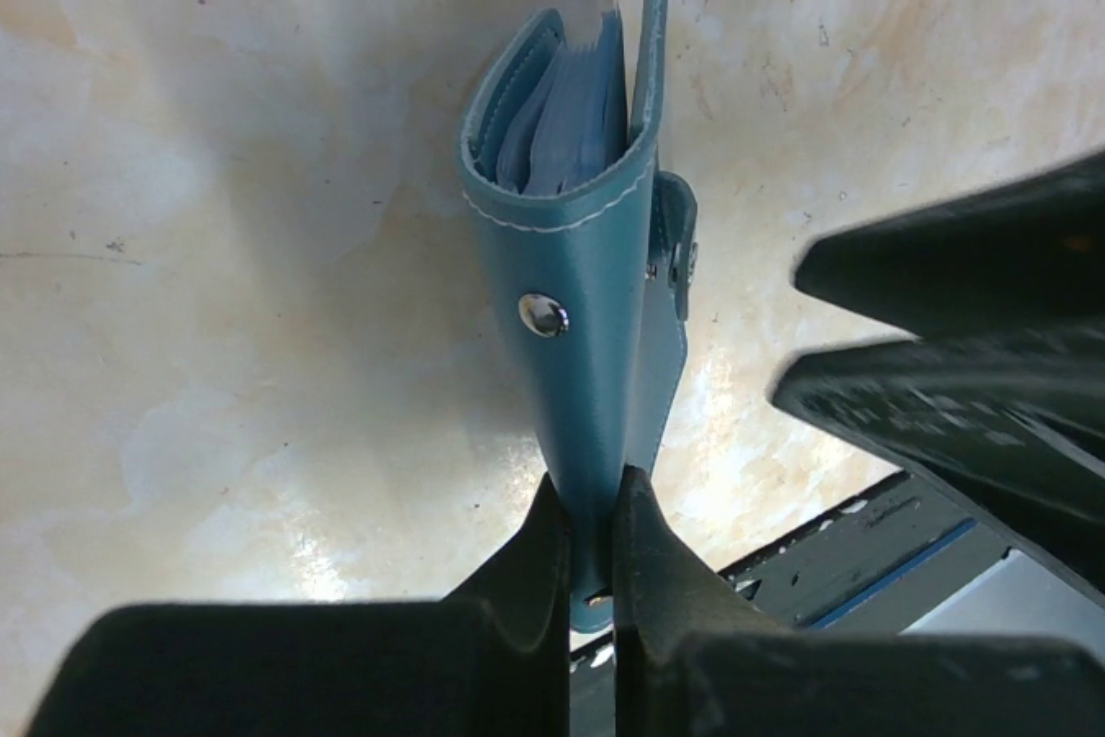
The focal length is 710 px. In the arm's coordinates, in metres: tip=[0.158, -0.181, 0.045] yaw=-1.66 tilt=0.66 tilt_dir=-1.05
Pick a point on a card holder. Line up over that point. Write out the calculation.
Card holder: pixel (580, 279)
Where the gripper would land: (519, 409)
Gap right in the picture ≈ -0.024 m, after correcting for the viewing angle (in raw pixels, the point is right of the landing spot)
Gap up in the picture ≈ 0.060 m
Picture right, in the arm's axes = (cos(yaw), sin(yaw)) = (cos(-1.66), sin(-1.66)) = (-0.089, -0.996)
Picture up, in the arm's axes = (-sin(yaw), cos(yaw)) = (0.996, -0.089)
Move = gap right * picture right + gap up * picture up = -0.024 * (-0.089, -0.996) + 0.060 * (0.996, -0.089) = (0.062, 0.019) m
Target = tip + move = (0.158, -0.181) + (0.062, 0.019) = (0.220, -0.162) m
Length of the move = sqrt(0.062^2 + 0.019^2) = 0.065 m
Lined up before the move (within 0.02 m)? 0.065 >= 0.02, so no
